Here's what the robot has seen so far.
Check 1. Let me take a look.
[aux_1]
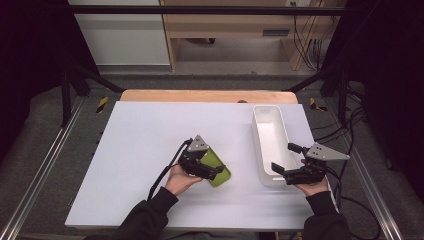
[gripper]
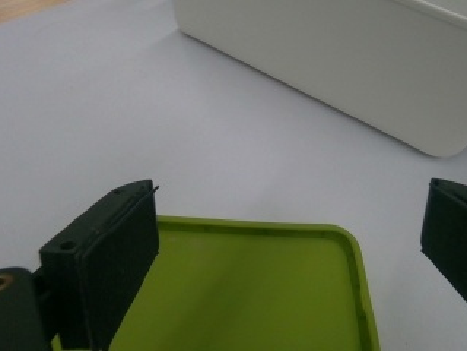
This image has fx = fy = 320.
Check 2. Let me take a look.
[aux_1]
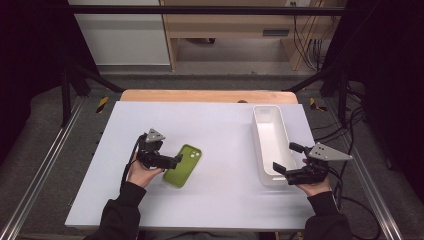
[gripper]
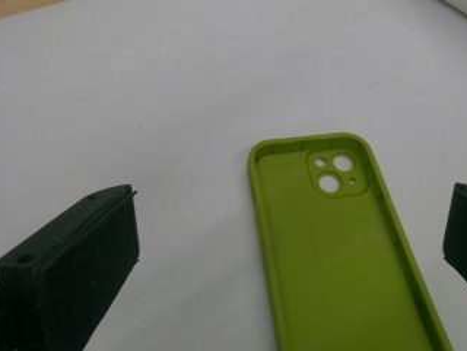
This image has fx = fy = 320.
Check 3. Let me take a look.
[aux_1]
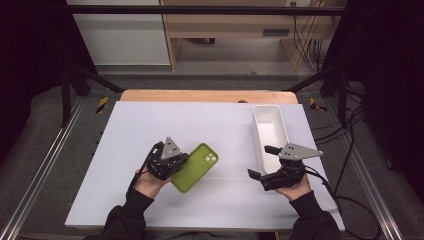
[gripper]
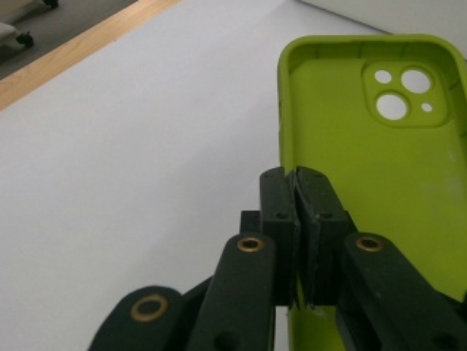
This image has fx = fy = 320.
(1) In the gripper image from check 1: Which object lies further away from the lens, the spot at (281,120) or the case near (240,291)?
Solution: the spot at (281,120)
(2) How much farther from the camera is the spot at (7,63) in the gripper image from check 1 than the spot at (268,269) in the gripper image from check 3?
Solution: 20.1 centimeters
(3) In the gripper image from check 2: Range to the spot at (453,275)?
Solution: 15.8 centimeters
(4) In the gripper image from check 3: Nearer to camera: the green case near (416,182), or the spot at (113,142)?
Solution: the green case near (416,182)
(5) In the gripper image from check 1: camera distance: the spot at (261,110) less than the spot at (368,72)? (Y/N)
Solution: N
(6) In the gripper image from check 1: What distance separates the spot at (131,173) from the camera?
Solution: 20.3 centimeters
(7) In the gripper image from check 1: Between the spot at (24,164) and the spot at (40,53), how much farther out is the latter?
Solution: 6.9 centimeters
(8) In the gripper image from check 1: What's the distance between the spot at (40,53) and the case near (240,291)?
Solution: 25.5 centimeters
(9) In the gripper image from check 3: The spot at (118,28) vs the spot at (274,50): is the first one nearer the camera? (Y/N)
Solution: N
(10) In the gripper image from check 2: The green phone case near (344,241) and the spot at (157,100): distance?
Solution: 15.5 centimeters
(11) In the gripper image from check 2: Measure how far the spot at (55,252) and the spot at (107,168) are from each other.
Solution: 14.2 centimeters
